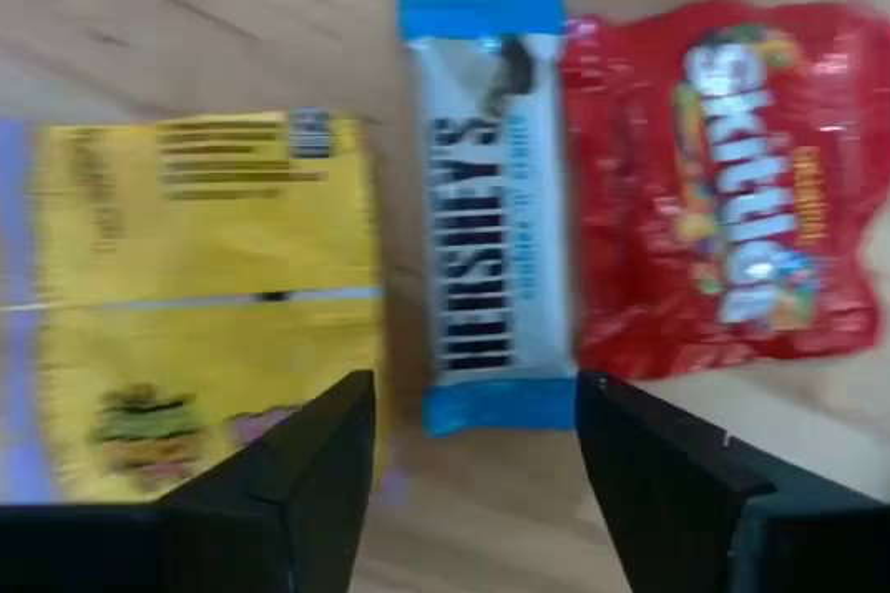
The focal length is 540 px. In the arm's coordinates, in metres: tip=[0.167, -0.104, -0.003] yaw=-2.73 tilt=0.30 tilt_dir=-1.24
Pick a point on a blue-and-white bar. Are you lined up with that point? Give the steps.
Blue-and-white bar: pixel (489, 249)
Where the gripper would land: (481, 383)
Error right in the image ≈ 0.002 m
Error up in the image ≈ 0.029 m
Image right, in the arm's axes = (cos(yaw), sin(yaw)) = (cos(-2.73), sin(-2.73)) = (-0.916, -0.400)
Image up, in the arm's axes = (-sin(yaw), cos(yaw)) = (0.400, -0.916)
Move = error right × image right + error up × image up = 0.002 × (-0.916, -0.400) + 0.029 × (0.400, -0.916) = (0.010, -0.027) m
Goal = tip + move = (0.167, -0.104) + (0.010, -0.027) = (0.177, -0.131) m
Length of the move = √(0.010² + (-0.027)²) = 0.029 m
Lined up (within 0.02 m)? 0.029 ≥ 0.02, so no
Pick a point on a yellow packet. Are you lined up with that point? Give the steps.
Yellow packet: pixel (188, 283)
Where the gripper would land: (481, 383)
Error right in the image ≈ -0.059 m
Error up in the image ≈ 0.022 m
Image right, in the arm's axes = (cos(yaw), sin(yaw)) = (cos(-2.73), sin(-2.73)) = (-0.916, -0.400)
Image up, in the arm's axes = (-sin(yaw), cos(yaw)) = (0.400, -0.916)
Move = error right × image right + error up × image up = -0.059 × (-0.916, -0.400) + 0.022 × (0.400, -0.916) = (0.063, 0.003) m
Goal = tip + move = (0.167, -0.104) + (0.063, 0.003) = (0.230, -0.101) m
Length of the move = √(0.063² + 0.003²) = 0.063 m
Lined up (within 0.02 m)? 0.063 ≥ 0.02, so no
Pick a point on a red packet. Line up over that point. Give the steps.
Red packet: pixel (729, 181)
Where the gripper would land: (481, 383)
Error right in the image ≈ 0.051 m
Error up in the image ≈ 0.043 m
Image right, in the arm's axes = (cos(yaw), sin(yaw)) = (cos(-2.73), sin(-2.73)) = (-0.916, -0.400)
Image up, in the arm's axes = (-sin(yaw), cos(yaw)) = (0.400, -0.916)
Move = error right × image right + error up × image up = 0.051 × (-0.916, -0.400) + 0.043 × (0.400, -0.916) = (-0.030, -0.060) m
Goal = tip + move = (0.167, -0.104) + (-0.030, -0.060) = (0.137, -0.164) m
Length of the move = √((-0.030)² + (-0.060)²) = 0.067 m
Lined up already (within 0.02 m)? 0.067 ≥ 0.02, so no
